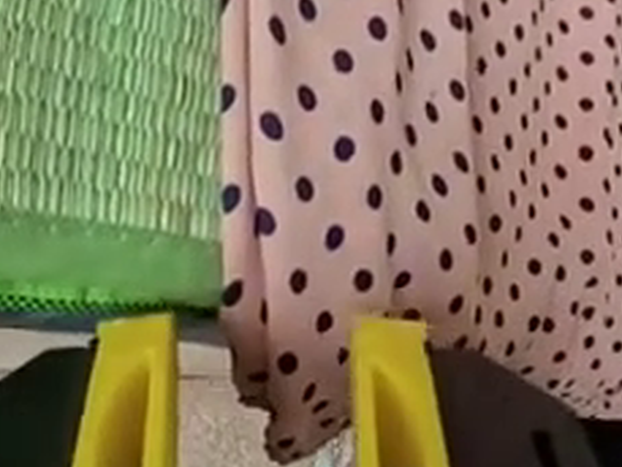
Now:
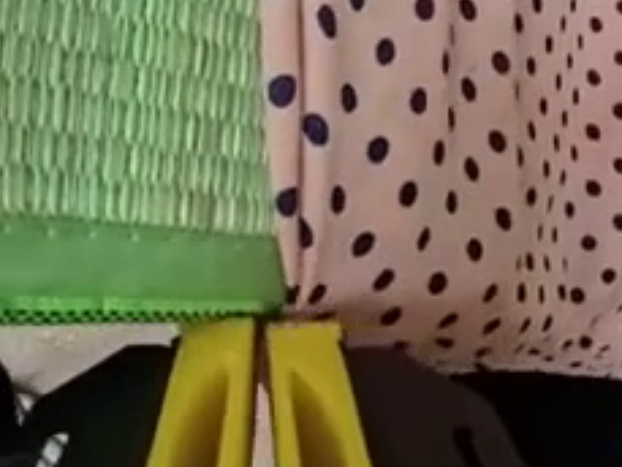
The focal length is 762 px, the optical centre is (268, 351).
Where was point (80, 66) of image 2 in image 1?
[80, 93]
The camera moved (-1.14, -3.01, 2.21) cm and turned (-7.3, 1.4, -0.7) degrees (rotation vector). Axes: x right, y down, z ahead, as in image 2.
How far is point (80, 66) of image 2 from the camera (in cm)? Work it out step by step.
Match in image 1: (80, 93)
Lens distortion: too large to triangulate
Depth by eye ≈ 15.8 cm
